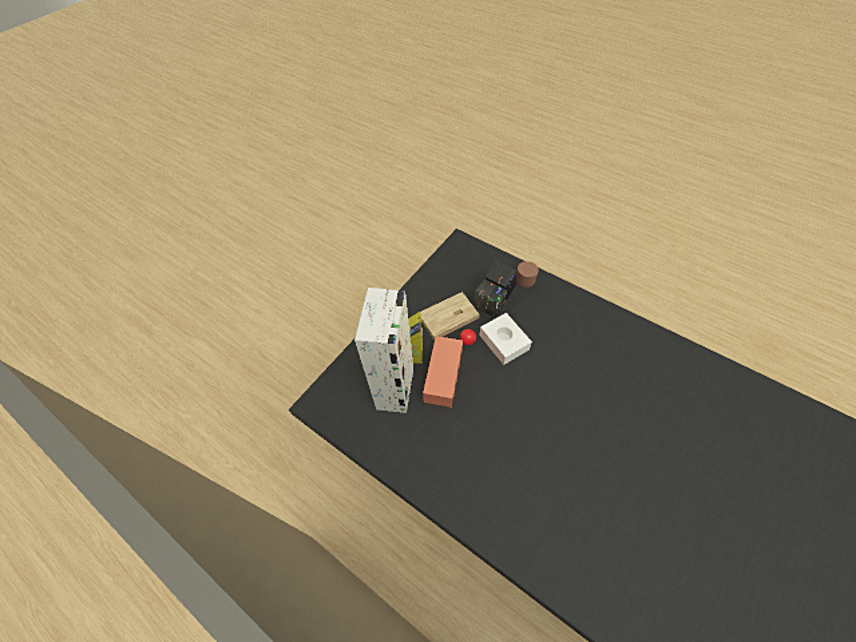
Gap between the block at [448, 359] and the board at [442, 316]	0.015 m
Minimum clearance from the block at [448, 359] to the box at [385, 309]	0.028 m
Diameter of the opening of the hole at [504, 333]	0.031 m
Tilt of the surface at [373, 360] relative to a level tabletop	90°
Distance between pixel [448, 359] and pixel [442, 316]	0.117 m
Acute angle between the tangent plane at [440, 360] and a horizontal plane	0°
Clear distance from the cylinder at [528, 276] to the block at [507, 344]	0.101 m
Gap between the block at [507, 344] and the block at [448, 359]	0.050 m
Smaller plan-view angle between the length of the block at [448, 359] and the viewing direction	13°
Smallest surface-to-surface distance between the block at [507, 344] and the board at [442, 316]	0.034 m
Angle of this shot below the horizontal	56°
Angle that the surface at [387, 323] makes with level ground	0°
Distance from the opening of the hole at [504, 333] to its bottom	0.023 m
